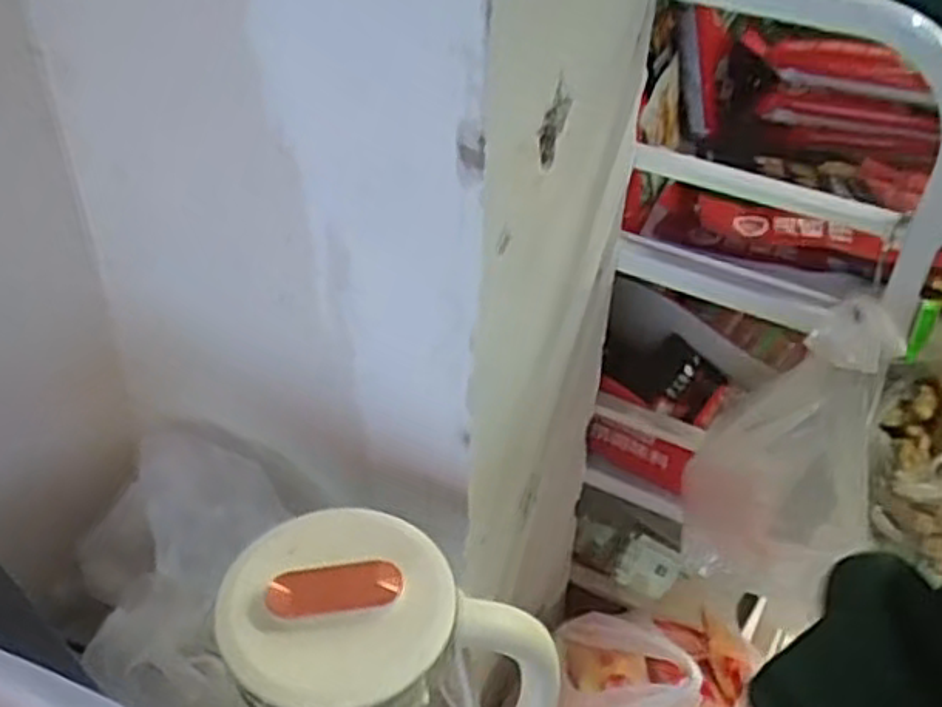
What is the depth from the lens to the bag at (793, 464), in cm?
74.8
